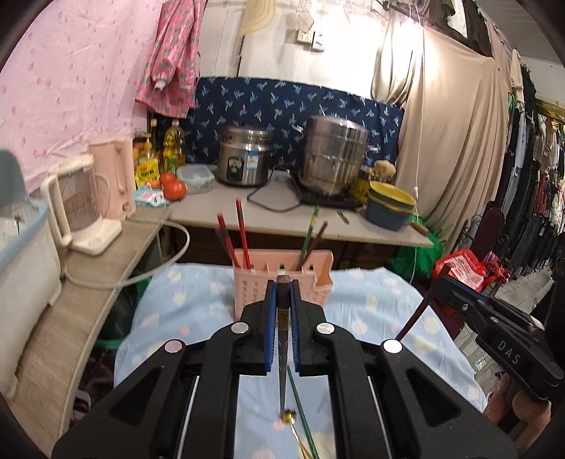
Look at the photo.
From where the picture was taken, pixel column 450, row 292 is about 12.9 centimetres away.
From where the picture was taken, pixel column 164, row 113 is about 88.1 centimetres away.
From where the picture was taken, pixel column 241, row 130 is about 82.5 centimetres away.
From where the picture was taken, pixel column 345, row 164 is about 82.2 centimetres away.
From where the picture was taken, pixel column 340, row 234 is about 73.7 centimetres away.
